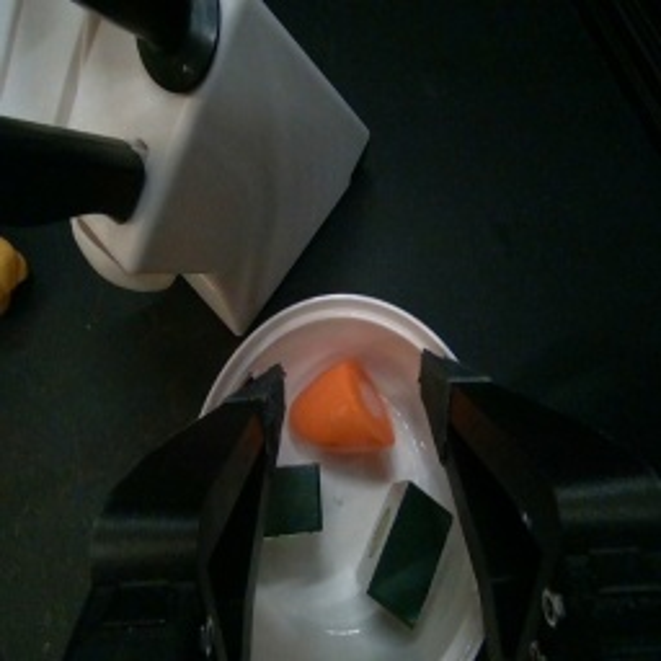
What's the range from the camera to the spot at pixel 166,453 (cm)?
8.9 cm

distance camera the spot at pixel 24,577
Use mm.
143 mm

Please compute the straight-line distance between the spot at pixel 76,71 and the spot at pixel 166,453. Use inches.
2.6 in

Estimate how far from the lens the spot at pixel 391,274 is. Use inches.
6.9 in

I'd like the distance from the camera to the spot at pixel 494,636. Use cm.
10.1 cm

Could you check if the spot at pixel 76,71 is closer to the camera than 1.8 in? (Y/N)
N

